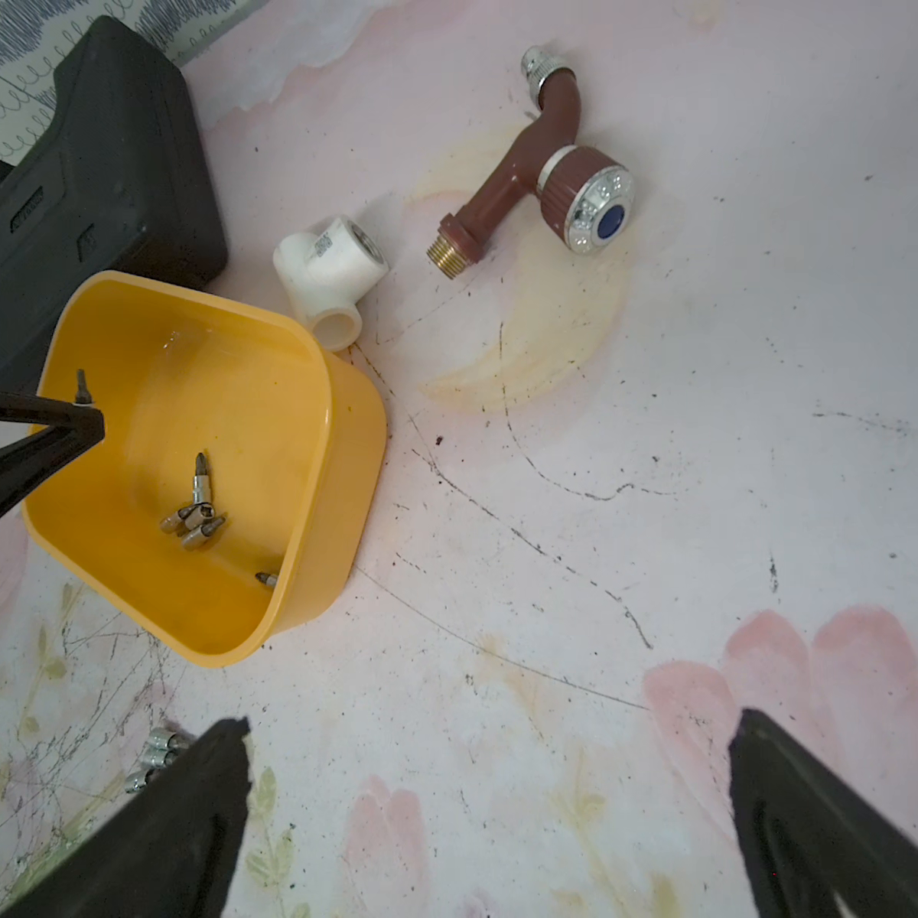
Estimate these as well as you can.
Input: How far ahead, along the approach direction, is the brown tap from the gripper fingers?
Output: 195 mm.
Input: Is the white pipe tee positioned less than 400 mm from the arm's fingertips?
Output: Yes.
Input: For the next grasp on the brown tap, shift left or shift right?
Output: Right.
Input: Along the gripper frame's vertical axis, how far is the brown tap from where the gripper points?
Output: 84 mm up.
